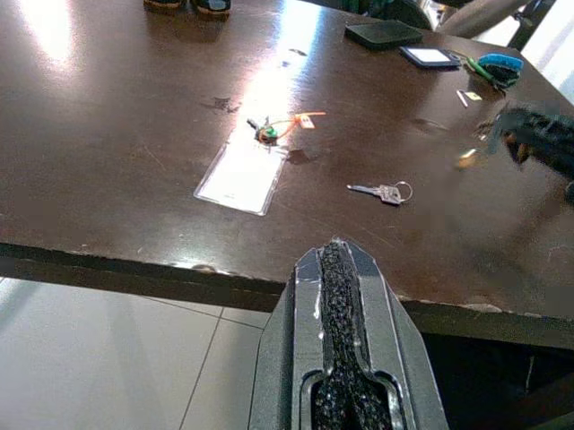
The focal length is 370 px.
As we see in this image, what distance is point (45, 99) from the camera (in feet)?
1.187

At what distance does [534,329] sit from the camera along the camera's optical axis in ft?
0.957

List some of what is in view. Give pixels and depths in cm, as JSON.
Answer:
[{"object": "key", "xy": [386, 191], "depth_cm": 36.2}]

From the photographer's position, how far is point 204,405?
86.5 cm

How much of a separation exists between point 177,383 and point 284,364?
3.072ft

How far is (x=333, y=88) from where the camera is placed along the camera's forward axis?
50.4 centimetres

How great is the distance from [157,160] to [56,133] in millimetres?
96

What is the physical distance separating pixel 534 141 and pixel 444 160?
0.408 feet

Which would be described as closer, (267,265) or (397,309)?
(397,309)

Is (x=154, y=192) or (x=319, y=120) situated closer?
(x=154, y=192)

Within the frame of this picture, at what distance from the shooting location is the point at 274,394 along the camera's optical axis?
0.065 m

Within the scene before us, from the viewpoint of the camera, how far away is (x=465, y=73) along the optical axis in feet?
2.183

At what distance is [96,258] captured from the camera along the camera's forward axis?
249mm

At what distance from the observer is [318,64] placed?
55.6 centimetres

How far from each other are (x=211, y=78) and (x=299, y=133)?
14.5cm

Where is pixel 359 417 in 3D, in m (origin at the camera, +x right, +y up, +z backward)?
(0.011, -0.033, -0.060)

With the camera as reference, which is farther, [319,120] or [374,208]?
[319,120]

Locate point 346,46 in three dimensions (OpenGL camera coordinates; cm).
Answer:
(9.7, 29.9, -63.6)
